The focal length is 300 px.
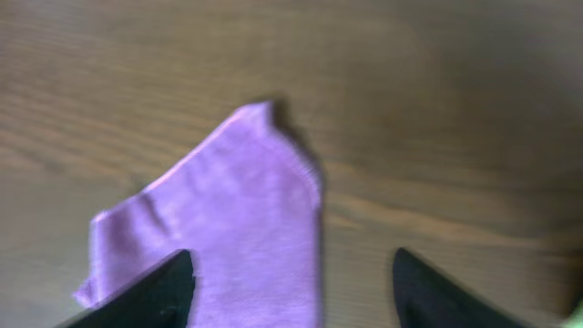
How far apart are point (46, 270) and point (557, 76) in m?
0.48

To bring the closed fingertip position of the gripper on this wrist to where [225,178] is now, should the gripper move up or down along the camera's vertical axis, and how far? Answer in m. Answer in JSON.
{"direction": "up", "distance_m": 0.021}

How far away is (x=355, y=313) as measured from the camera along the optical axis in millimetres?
236

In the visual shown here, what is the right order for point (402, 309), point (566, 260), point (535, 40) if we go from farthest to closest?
1. point (535, 40)
2. point (566, 260)
3. point (402, 309)

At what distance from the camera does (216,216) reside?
0.25 metres

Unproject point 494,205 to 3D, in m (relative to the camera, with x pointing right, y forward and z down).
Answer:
(0.170, 0.243, 0.035)

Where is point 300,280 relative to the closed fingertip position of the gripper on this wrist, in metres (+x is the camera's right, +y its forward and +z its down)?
(0.009, 0.147, 0.062)

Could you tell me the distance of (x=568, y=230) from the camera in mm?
237

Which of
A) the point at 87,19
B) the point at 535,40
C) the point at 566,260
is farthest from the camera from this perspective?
the point at 87,19

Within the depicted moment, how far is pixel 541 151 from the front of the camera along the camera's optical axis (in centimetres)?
24.7

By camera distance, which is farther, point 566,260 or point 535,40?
point 535,40

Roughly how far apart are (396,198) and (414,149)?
45 millimetres

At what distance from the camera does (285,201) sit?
0.827 ft

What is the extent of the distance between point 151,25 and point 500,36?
0.33 metres

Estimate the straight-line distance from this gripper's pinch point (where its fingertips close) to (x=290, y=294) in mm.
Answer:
163

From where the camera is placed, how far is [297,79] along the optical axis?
0.880 ft

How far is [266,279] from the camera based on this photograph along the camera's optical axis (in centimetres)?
24.4

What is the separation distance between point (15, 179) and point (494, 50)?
0.45 m

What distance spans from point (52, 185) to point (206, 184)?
0.14m

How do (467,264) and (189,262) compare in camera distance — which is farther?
(467,264)

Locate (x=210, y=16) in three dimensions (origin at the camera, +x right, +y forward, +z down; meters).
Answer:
(-0.075, 0.282, -0.140)

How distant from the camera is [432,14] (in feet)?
0.89

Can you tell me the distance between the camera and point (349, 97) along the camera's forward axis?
263mm

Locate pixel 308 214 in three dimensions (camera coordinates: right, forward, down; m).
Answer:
(0.016, 0.250, 0.044)

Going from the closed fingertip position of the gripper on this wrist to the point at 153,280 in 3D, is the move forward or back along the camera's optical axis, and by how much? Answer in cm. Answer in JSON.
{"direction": "back", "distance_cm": 2.1}

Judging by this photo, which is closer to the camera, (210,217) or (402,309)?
(402,309)
